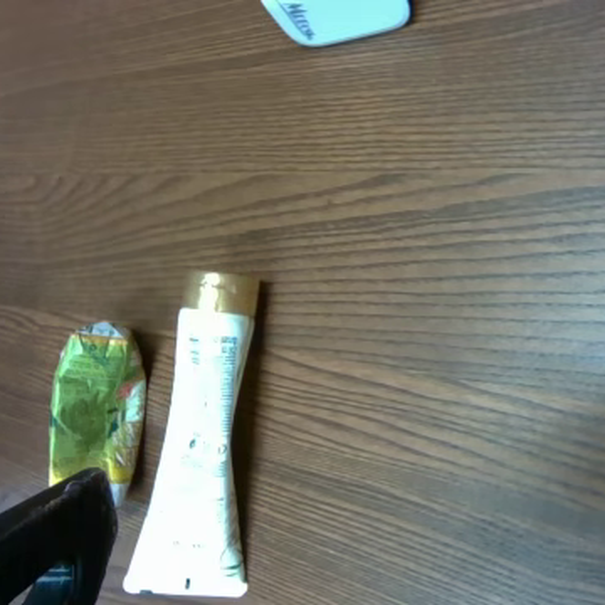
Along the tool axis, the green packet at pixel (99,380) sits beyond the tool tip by 24.6 cm.
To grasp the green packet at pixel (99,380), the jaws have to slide left.
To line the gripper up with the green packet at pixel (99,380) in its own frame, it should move 19.4 cm left and 13.6 cm down.
